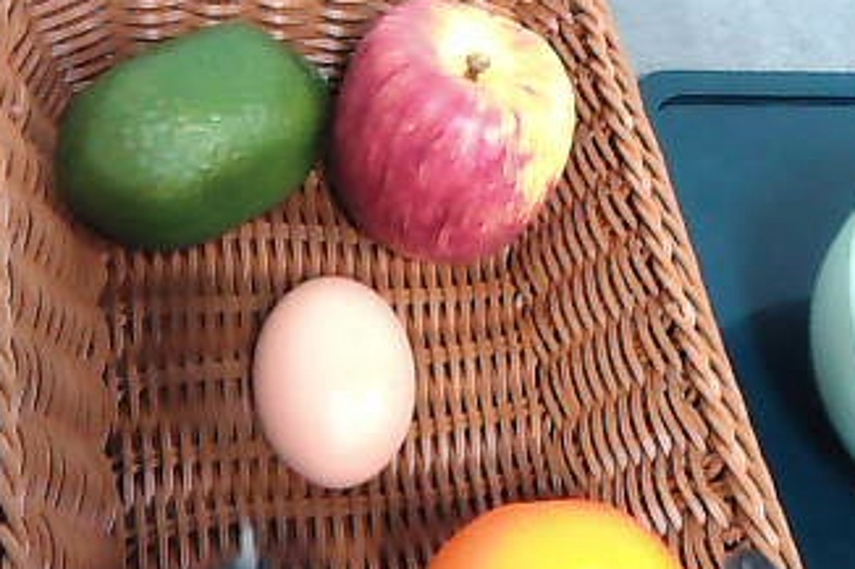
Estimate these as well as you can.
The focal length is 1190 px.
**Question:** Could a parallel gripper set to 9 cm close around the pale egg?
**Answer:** Yes.

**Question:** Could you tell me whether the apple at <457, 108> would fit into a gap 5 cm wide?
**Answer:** No.

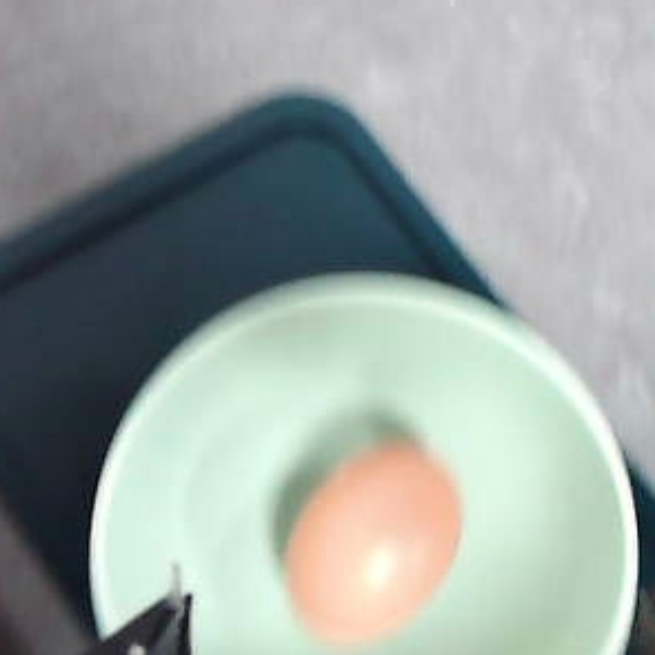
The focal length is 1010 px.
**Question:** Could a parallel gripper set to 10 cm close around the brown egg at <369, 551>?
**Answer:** Yes.

